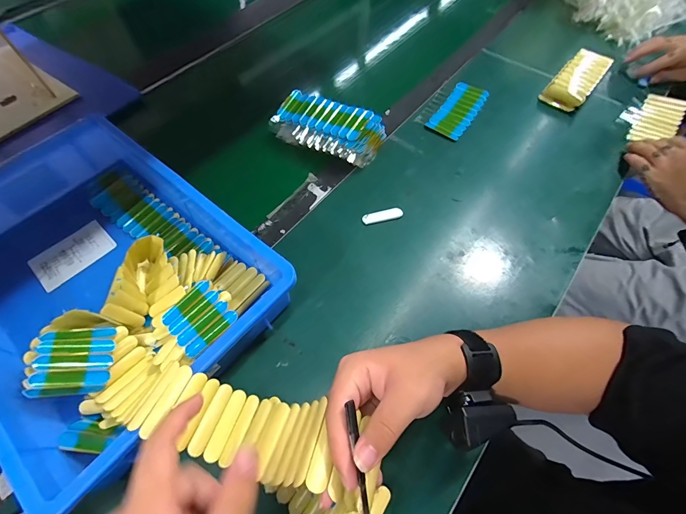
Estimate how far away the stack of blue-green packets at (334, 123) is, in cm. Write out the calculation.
Endpoints: (278, 108), (382, 144)
Physical span ≈ 18.2 cm
Span in pixels = √((382 - 278)² + (144 - 108)²) = 110 px
Focal length ≈ 330 px
Distance from the camera = focal length · physical span / span in pixels = 330 · 18.2 / 110 = 54.6 cm
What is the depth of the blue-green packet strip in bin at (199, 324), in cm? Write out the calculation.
Endpoints: (171, 335), (219, 291)
Physical span ≈ 7.1 cm
Span in pixels = √((219 - 171)² + (335 - 291)²) = 65 px
Distance from the camera = focal length · physical span / span in pixels = 330 · 7.1 / 65 = 36.0 cm
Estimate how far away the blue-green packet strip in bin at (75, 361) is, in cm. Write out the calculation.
Endpoints: (23, 393), (127, 330)
Physical span ≈ 12.3 cm
Span in pixels = √((127 - 23)² + (393 - 330)²) = 122 px
Distance from the camera = focal length · physical span / span in pixels = 330 · 12.3 / 122 = 33.3 cm
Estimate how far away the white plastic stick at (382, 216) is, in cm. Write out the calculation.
Endpoints: (361, 220), (403, 211)
Physical span ≈ 6.3 cm
Span in pixels = √((403 - 361)² + (220 - 211)²) = 43 px
Distance from the camera = focal length · physical span / span in pixels = 330 · 6.3 / 43 = 48.3 cm
